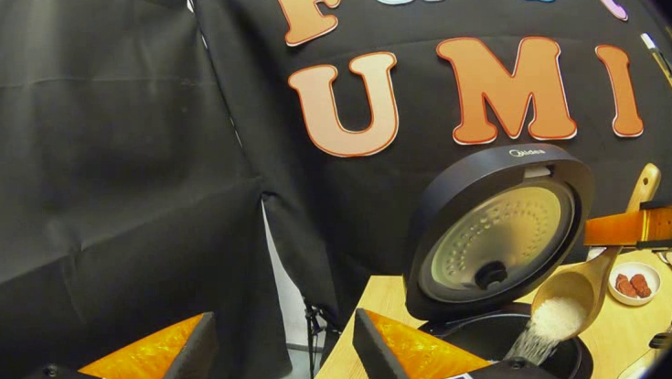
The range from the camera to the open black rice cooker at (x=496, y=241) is 28.8 centimeters.
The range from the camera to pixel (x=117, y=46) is 52.3 centimeters.
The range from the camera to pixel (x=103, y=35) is 47.7 centimeters.
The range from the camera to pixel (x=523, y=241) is 28.8 centimeters.
